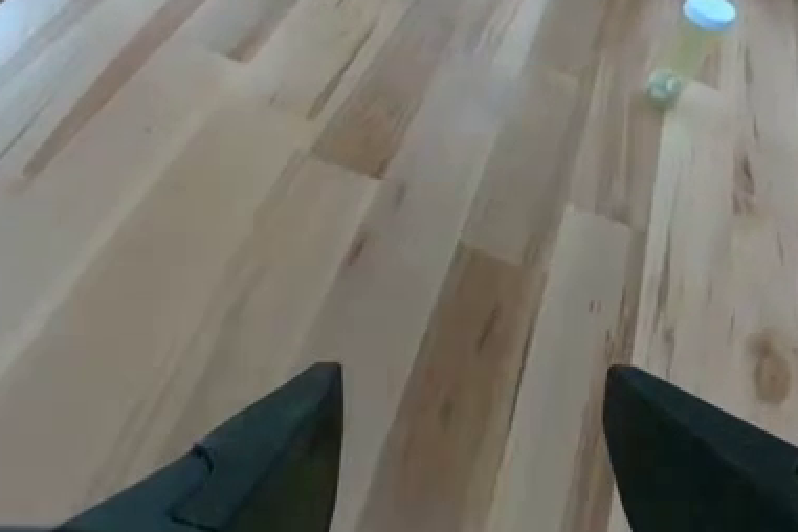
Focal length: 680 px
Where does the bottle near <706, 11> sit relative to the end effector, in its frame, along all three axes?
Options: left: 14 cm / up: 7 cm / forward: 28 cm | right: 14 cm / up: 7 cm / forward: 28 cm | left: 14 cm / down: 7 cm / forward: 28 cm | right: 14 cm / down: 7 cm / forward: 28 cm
right: 14 cm / up: 7 cm / forward: 28 cm

